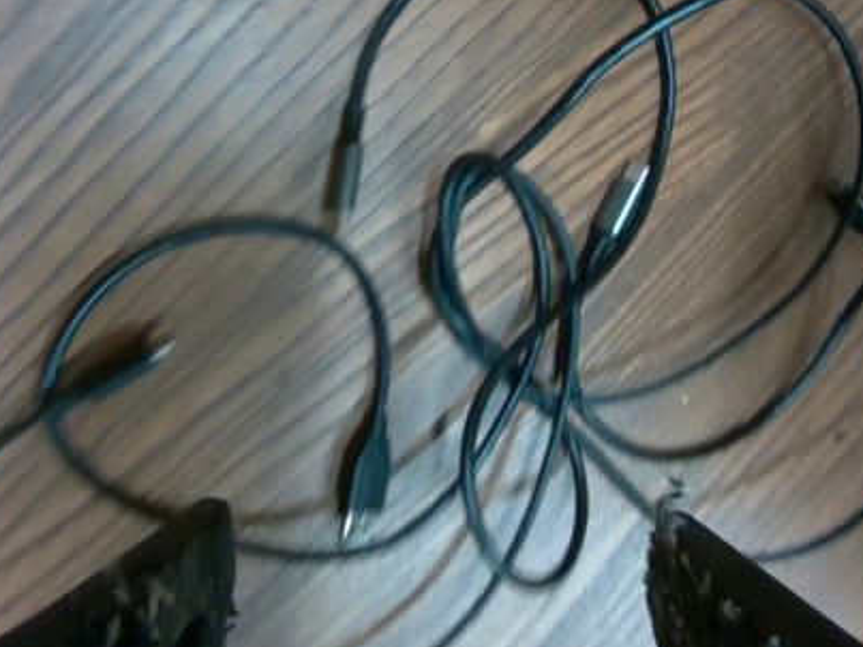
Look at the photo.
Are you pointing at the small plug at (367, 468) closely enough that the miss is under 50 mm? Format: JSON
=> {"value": false}
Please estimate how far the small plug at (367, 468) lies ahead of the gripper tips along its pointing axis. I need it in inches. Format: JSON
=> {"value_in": 5.0}
